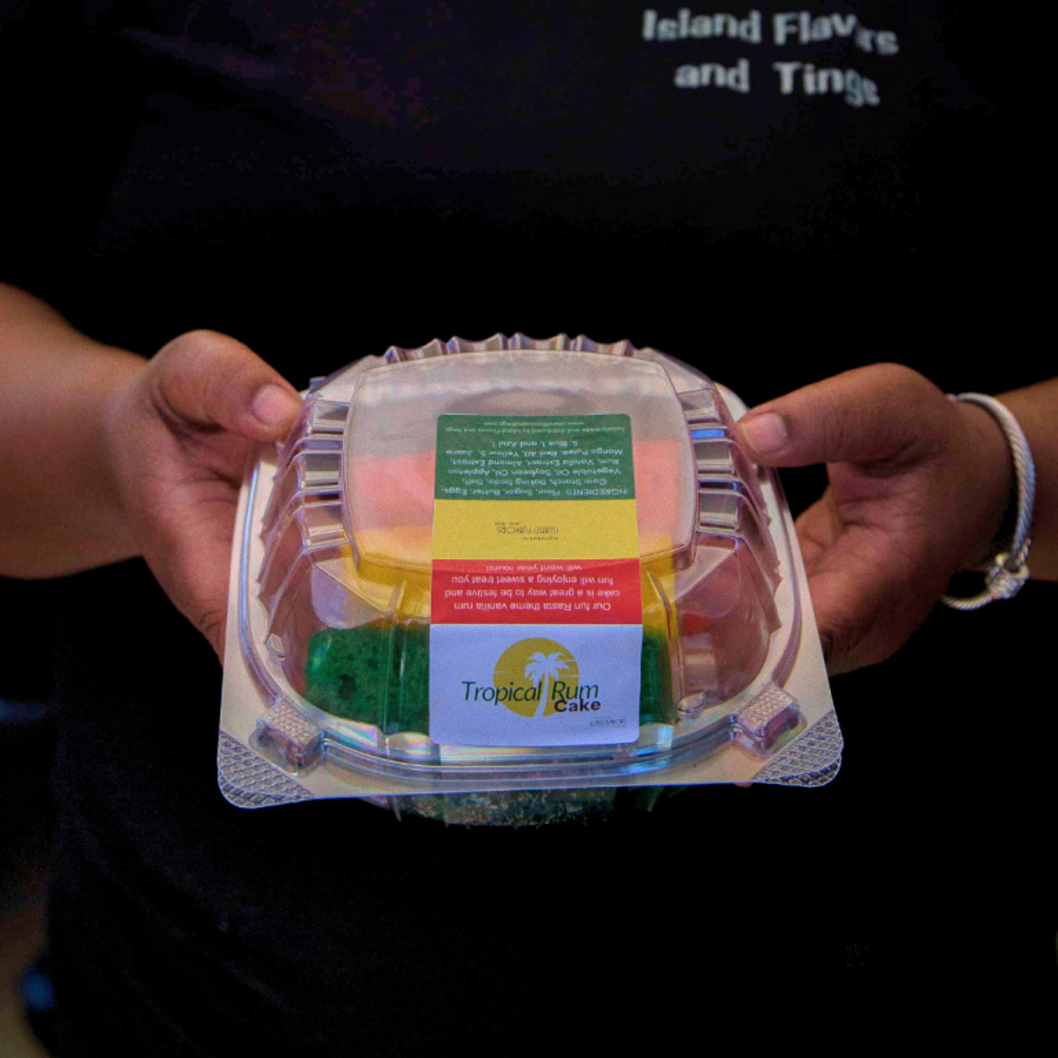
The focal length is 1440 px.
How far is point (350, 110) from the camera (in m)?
0.440
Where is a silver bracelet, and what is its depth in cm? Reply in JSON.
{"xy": [1018, 547], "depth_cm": 44.0}
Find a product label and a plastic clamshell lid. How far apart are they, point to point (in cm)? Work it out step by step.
Product label: at (535, 583), depth ≈ 34.9 cm
Plastic clamshell lid: at (380, 577), depth ≈ 36.1 cm
Difference in the image plane ≈ 3.8 cm
Depth difference = 36.1 - 34.9 = 1.2 cm
Total distance = √(difference in the image plane² + depth difference²) = √(3.8² + 1.2²) = 4.0 cm
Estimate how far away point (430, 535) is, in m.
0.363
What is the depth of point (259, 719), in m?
0.362
